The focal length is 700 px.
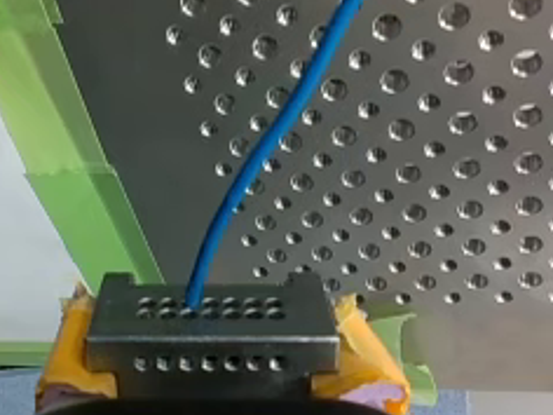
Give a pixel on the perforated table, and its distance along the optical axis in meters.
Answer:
[519, 160], 0.265 meters

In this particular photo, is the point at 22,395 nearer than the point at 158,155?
No

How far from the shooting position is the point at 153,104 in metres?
0.270

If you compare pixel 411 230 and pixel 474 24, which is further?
pixel 411 230

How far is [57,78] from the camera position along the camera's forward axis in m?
0.269

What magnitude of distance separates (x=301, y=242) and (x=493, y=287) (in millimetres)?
82

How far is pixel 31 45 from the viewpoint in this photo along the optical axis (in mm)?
261

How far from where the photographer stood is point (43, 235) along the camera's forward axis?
0.337 meters

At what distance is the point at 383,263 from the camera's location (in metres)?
0.309

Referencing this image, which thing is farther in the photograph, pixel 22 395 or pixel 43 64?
pixel 22 395

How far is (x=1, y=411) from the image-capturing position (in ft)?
1.459

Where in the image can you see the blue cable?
(284,125)

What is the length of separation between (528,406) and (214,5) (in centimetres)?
32.9

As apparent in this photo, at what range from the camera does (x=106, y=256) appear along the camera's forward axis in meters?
0.339

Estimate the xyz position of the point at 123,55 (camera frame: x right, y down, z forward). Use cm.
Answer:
(-5.6, -5.6, 25.7)

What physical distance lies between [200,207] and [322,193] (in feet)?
0.177

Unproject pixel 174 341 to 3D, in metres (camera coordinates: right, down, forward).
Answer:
(-0.016, 0.021, 0.108)

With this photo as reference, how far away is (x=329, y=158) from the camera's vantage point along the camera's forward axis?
0.912 feet

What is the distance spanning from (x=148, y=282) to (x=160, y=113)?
0.346 ft
